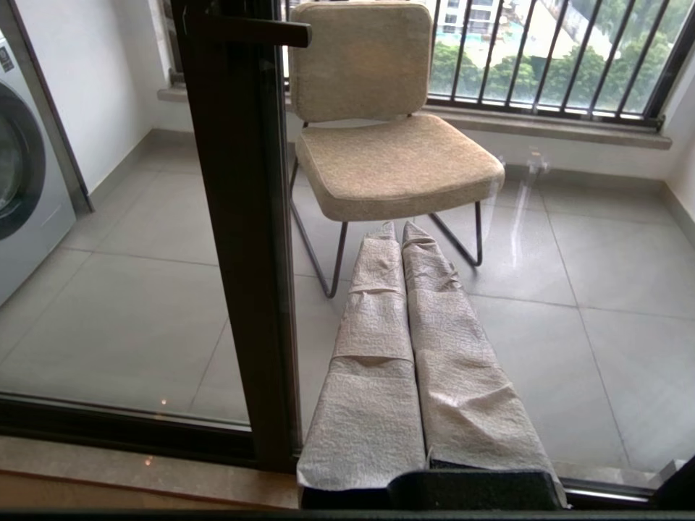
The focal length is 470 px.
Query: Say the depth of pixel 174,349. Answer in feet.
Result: 4.8
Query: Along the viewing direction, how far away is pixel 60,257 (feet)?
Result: 5.7
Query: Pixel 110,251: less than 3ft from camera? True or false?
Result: False.
